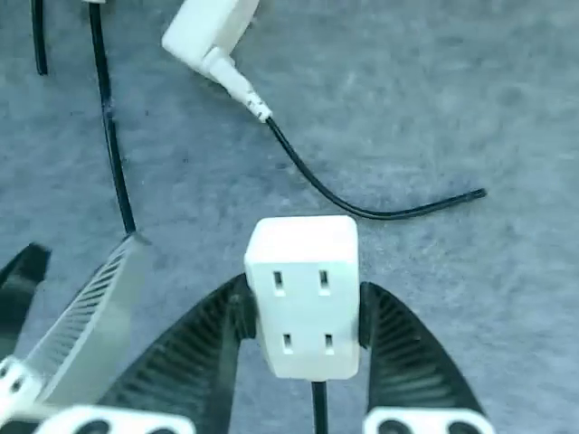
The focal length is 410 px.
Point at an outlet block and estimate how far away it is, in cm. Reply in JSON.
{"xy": [300, 312], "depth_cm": 12.0}
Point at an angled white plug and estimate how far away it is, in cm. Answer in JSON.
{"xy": [209, 31], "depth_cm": 19.5}
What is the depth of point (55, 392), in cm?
15.1
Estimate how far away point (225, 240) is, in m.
0.225
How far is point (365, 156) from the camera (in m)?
0.207
